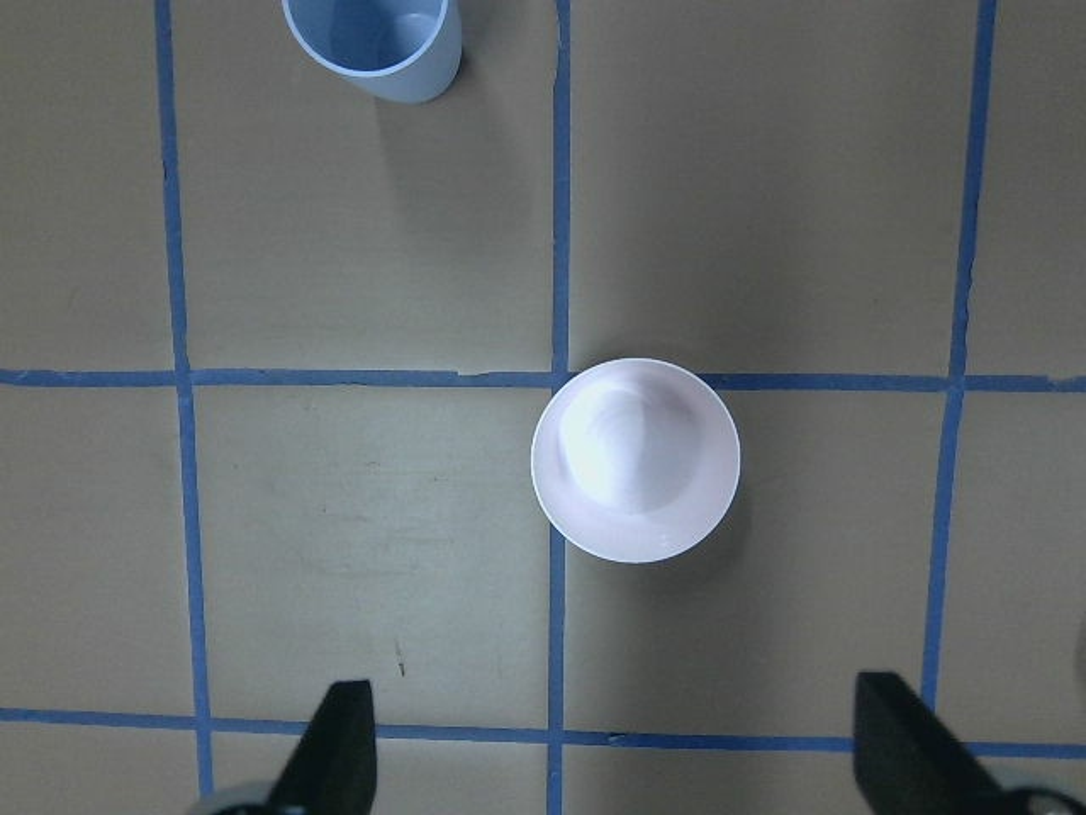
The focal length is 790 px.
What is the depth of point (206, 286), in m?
0.49
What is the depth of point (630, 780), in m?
0.52
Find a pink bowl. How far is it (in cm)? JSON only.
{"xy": [637, 460], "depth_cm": 48.9}
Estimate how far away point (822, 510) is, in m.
0.49
